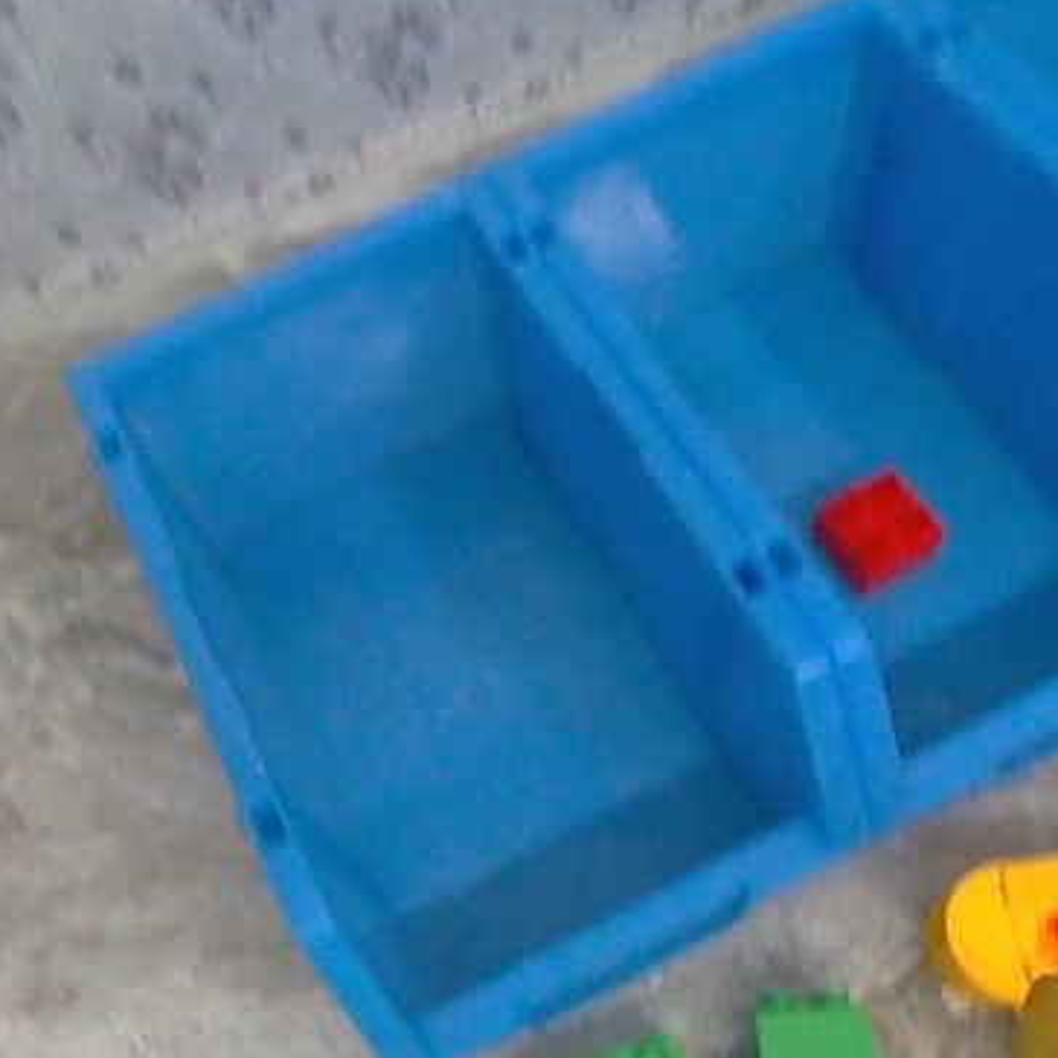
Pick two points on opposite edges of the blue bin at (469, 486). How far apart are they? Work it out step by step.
Physical span ≈ 24.1 cm
Opposite edges: (650, 92), (985, 779)
Apparent span = √((985 − 650)² + (779 − 92)²) = 764 px
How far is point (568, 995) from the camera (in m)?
0.328
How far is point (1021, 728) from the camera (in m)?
0.326
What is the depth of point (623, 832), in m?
0.387
